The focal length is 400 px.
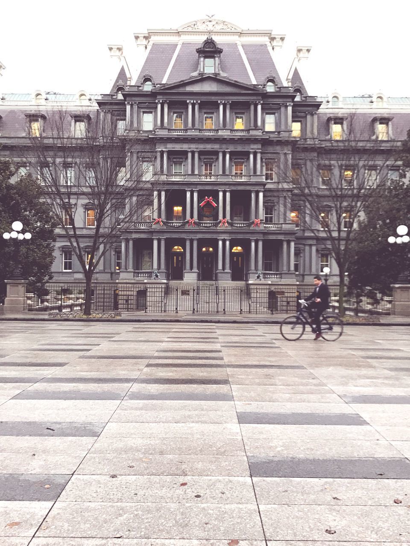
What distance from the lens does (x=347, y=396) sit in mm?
6457

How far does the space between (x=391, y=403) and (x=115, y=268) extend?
44052 mm

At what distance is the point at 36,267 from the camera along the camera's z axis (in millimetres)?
27281

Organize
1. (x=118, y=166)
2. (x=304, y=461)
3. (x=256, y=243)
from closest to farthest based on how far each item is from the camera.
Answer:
(x=304, y=461) < (x=118, y=166) < (x=256, y=243)

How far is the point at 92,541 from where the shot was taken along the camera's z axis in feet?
9.05

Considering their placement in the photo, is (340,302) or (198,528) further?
(340,302)

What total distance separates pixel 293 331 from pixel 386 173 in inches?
535

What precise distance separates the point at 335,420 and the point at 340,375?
279 cm

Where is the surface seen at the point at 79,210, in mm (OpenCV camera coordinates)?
(-15339, -7578, 49188)

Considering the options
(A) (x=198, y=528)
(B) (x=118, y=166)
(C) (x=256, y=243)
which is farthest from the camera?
(C) (x=256, y=243)

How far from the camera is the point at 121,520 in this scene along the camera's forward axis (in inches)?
118

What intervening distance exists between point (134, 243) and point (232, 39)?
28657 millimetres

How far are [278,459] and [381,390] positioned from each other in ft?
11.5

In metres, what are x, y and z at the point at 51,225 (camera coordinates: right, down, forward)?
(-10.94, -3.43, 28.81)

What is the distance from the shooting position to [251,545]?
107 inches

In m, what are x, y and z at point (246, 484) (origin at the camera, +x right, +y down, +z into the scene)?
(0.36, 1.87, 3.55)

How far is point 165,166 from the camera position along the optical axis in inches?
1742

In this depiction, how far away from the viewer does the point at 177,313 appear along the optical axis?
24844mm

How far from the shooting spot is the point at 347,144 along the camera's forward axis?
22.1m

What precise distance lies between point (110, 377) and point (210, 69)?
46736 millimetres

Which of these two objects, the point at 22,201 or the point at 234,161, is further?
the point at 234,161

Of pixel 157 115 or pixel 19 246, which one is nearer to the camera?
pixel 19 246

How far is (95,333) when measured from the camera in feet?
49.6
